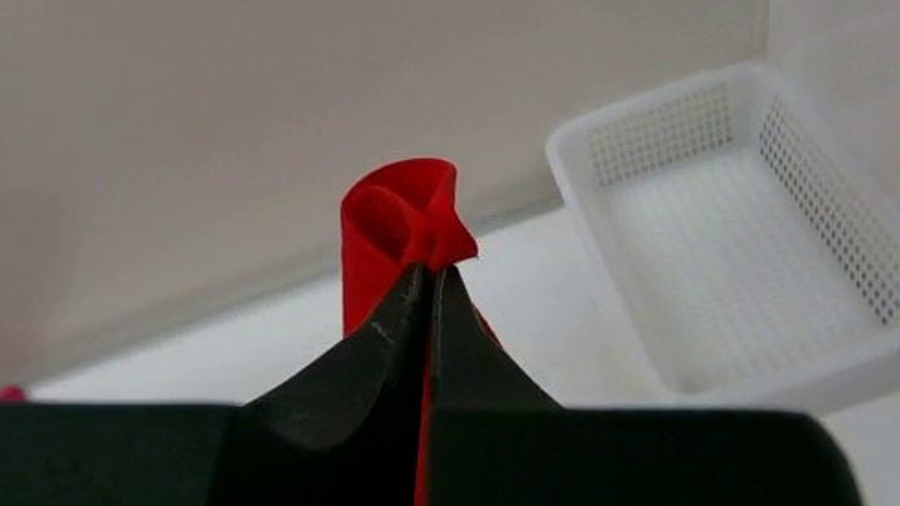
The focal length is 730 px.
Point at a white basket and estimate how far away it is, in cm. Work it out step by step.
Pixel: (761, 267)
Opposite edges: (598, 286), (874, 183)
Size in pixels = sqrt((874 - 598)^2 + (286 - 183)^2) = 295 px
Physical size ≈ 27.0 cm
Distance = focal length * physical size / size in pixels = 730 * 27.0 / 295 = 66.8 cm
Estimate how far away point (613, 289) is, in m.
0.662
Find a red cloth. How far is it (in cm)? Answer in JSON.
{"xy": [400, 219], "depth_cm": 16.4}
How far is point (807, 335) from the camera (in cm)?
68.4
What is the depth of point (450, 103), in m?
0.736
